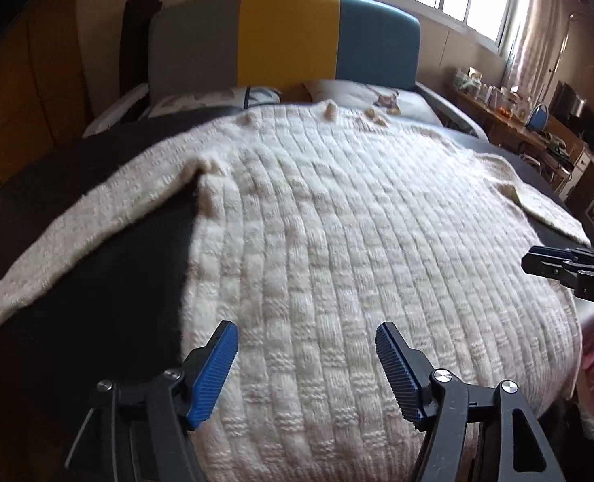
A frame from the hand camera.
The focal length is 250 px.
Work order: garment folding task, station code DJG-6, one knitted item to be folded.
Q1. What's the depth to the spot at pixel (408, 106)? Reply in plain English.
A1. From the look of it, the spot at pixel (408, 106) is 75.7 centimetres from the camera.

Q2. Between the cream knitted sweater seen at (339, 233) and the spot at pixel (425, 395), which is at greater depth? Reply in plain English.
A2. Depth comparison of the cream knitted sweater seen at (339, 233) and the spot at pixel (425, 395): the farther is the cream knitted sweater seen at (339, 233).

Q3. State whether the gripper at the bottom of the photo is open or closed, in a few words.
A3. The gripper is open.

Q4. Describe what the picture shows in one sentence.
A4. A cream knitted sweater is spread out on a dark surface in front of a robot gripper, with a grey, yellow and blue backrest, pillows and a cluttered desk by a window behind it.

Q5. What's the depth to the spot at pixel (98, 250)? Reply in plain English.
A5. Relative to the camera, the spot at pixel (98, 250) sits at a depth of 18.7 centimetres.

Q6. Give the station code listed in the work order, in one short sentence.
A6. The station code is DJG-6.

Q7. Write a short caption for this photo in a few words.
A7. Cream knitted sweater laid out flat

Q8. does the spot at pixel (228, 433) exceed 4 centimetres in distance from the camera
A8. Yep

